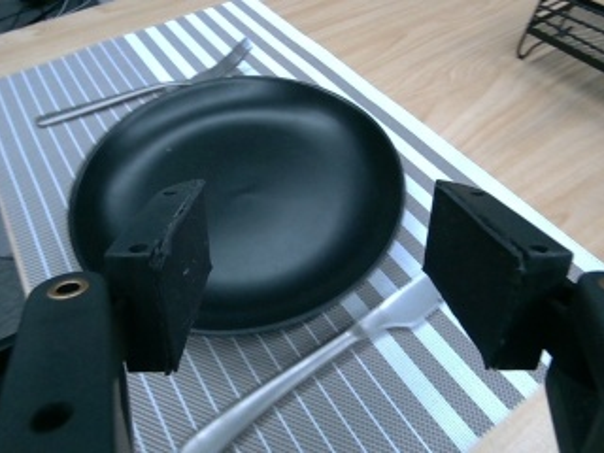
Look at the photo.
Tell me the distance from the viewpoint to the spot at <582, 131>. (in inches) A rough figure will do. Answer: I'd estimate 13in.
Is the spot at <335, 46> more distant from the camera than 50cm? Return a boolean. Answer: false
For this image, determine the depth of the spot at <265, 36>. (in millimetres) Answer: Roughly 410mm from the viewpoint.
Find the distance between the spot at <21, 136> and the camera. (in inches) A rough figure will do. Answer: 13in.
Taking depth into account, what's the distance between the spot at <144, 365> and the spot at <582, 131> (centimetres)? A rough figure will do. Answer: My estimate is 37cm.
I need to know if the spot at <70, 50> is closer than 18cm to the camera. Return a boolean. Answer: false
